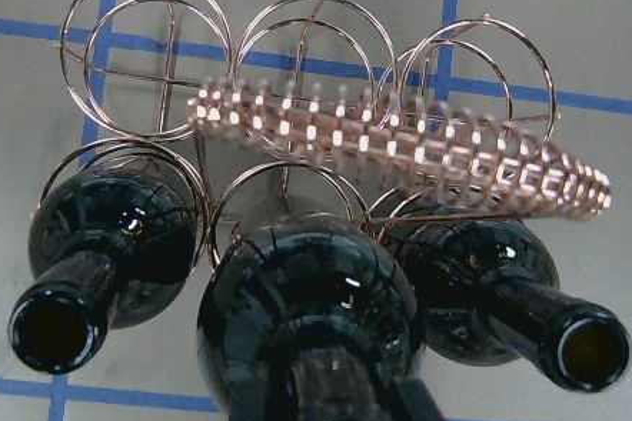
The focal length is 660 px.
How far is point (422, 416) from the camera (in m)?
0.136
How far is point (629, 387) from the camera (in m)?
0.470
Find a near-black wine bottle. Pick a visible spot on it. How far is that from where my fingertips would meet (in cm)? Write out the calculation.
Where the fingertips would meet: pixel (330, 419), depth ≈ 16.0 cm
Near-black wine bottle: pixel (308, 311), depth ≈ 18.7 cm
Ahead = object depth - fingertip depth = 18.7 - 16.0 = 2.7 cm
Right of the fingertips ≈ -0.5 cm
Down from the fingertips ≈ -2.0 cm
Straight-line distance = √(ahead² + right² + down²) = √(2.7² + (-0.5)² + (-2.0)²) = 3.4 cm
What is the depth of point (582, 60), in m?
0.472
